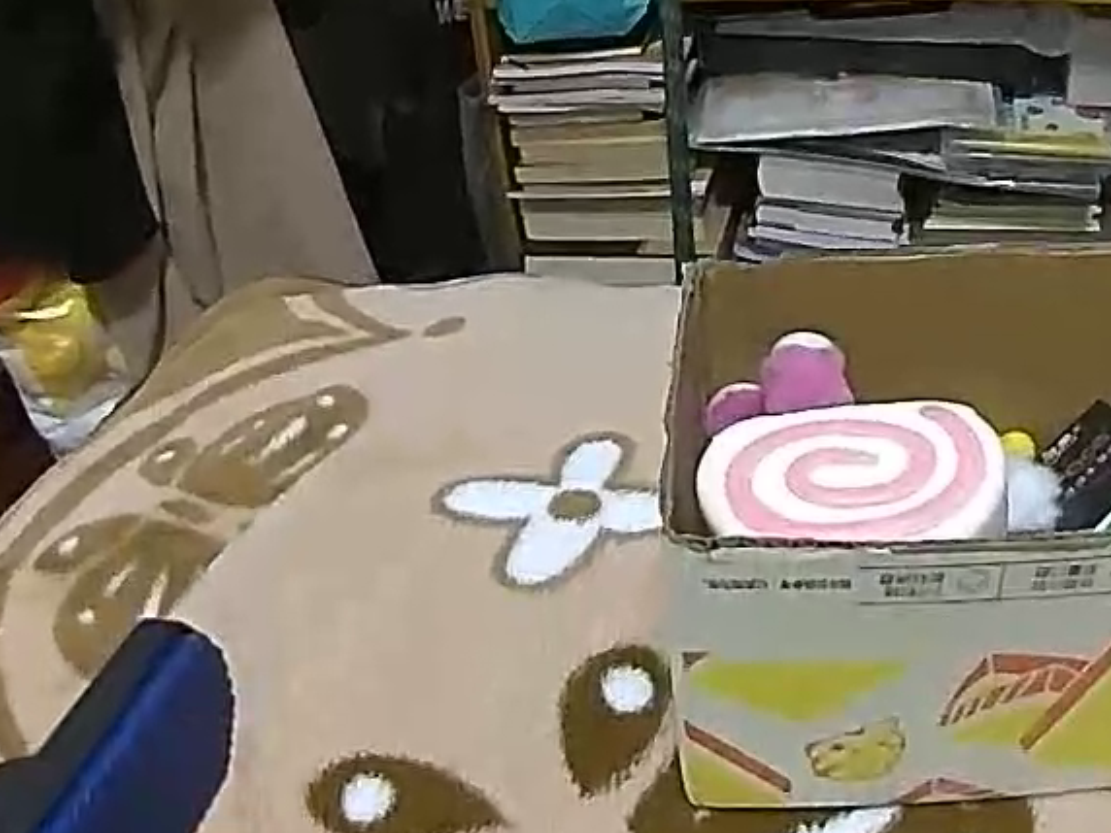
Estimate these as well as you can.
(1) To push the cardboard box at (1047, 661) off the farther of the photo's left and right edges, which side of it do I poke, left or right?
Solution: right
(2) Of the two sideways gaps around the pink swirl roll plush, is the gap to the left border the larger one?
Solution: yes
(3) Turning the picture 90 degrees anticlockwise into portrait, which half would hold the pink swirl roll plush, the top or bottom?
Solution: top
